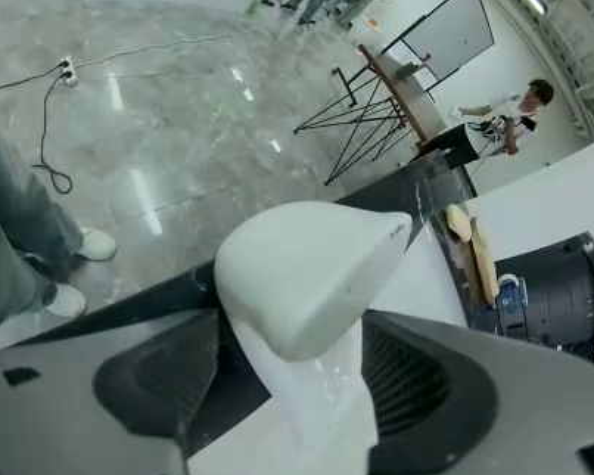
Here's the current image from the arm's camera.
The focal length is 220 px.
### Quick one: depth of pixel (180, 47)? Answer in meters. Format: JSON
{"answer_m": 1.103}

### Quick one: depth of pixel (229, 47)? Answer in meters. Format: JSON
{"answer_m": 1.371}

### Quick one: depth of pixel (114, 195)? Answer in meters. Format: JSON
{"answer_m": 0.771}

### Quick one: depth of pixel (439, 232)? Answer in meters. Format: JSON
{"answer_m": 0.347}

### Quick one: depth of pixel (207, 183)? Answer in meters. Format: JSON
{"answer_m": 1.044}

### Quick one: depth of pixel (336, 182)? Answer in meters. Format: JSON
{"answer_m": 1.639}

